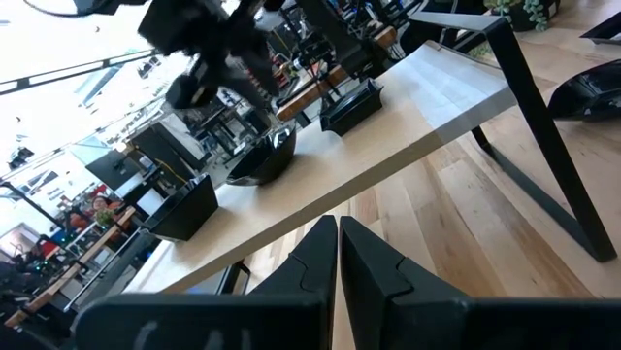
- Checking: how far is pixel (x=542, y=162) from my camera right now (cm)?
- 32.0 centimetres
- Checking: how far is pixel (x=86, y=58) from my camera right now (cm)?
- 295.9 centimetres
- Checking: how far is pixel (x=105, y=218) from my camera right now (cm)?
- 292.8 centimetres
- Checking: how far is pixel (x=440, y=270) from my camera right now (cm)?
- 30.0 centimetres
